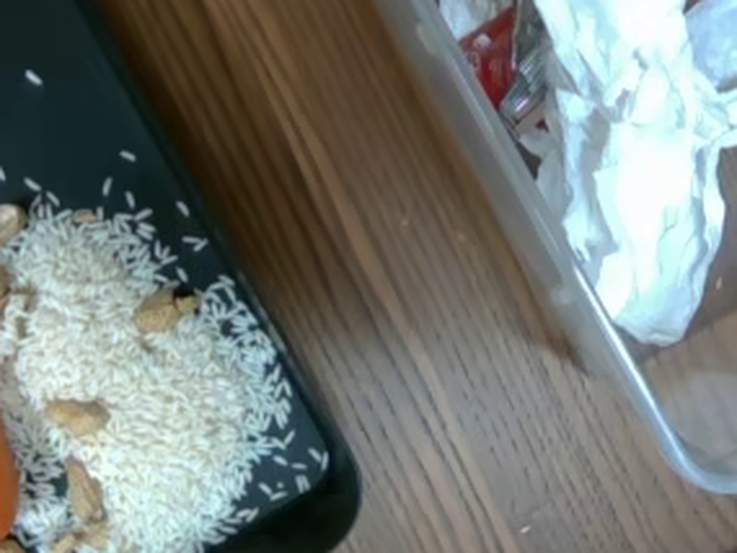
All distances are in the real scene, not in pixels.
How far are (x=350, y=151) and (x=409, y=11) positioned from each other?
0.283ft

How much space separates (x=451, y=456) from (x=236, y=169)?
0.442ft

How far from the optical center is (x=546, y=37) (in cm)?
24.6

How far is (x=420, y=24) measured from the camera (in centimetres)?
22.8

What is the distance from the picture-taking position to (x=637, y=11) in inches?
9.46

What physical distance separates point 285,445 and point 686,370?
157 mm

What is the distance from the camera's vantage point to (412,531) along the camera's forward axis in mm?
321

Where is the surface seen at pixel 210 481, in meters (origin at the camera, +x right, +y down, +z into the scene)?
(-0.058, 0.075, 0.308)

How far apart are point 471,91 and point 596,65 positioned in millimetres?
43

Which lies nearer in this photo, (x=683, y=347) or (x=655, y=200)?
(x=655, y=200)

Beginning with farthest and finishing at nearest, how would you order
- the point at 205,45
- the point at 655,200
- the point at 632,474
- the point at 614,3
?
1. the point at 632,474
2. the point at 205,45
3. the point at 655,200
4. the point at 614,3

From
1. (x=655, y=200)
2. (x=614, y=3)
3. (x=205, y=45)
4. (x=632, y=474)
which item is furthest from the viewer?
(x=632, y=474)

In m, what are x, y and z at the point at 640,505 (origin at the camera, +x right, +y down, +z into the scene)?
(0.106, 0.090, 0.327)

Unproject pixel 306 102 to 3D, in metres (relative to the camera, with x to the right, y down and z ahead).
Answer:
(-0.023, -0.064, 0.310)

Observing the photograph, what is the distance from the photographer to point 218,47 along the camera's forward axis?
30.6 centimetres

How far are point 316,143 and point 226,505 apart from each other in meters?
0.14

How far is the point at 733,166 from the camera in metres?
0.32

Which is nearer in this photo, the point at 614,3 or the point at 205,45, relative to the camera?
the point at 614,3

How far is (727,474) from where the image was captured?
22.6 cm

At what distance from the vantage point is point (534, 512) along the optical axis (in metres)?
0.32

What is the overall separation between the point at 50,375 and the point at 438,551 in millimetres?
159

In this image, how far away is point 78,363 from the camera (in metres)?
0.30
